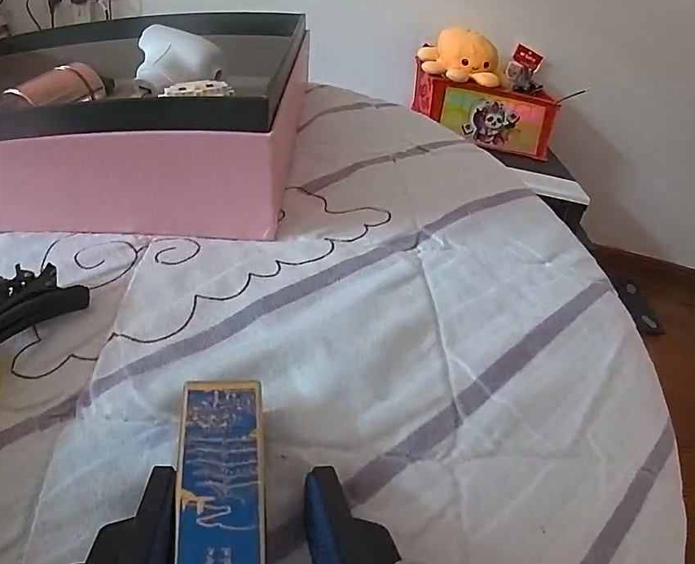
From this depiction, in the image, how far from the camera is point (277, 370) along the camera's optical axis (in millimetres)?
142

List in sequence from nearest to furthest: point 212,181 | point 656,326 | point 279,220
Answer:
point 212,181
point 279,220
point 656,326

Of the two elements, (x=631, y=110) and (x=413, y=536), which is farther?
(x=631, y=110)

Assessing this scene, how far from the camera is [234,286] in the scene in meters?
0.170

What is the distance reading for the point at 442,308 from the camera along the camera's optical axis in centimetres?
17.2

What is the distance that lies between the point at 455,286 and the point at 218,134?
0.330ft

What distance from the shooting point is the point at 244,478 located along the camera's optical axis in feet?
0.324

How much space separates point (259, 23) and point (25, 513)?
362mm

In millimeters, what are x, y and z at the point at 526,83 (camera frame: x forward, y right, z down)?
(1155, 472, -509)

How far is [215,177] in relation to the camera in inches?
7.12

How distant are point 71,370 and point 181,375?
0.116ft

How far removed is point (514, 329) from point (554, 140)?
138.2cm

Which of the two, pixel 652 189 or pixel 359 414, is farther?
pixel 652 189

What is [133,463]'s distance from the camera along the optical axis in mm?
111

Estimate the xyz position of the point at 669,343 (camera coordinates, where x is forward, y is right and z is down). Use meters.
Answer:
(1.348, 1.036, 0.143)

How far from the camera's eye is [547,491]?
0.392 feet

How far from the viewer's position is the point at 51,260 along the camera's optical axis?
175 mm
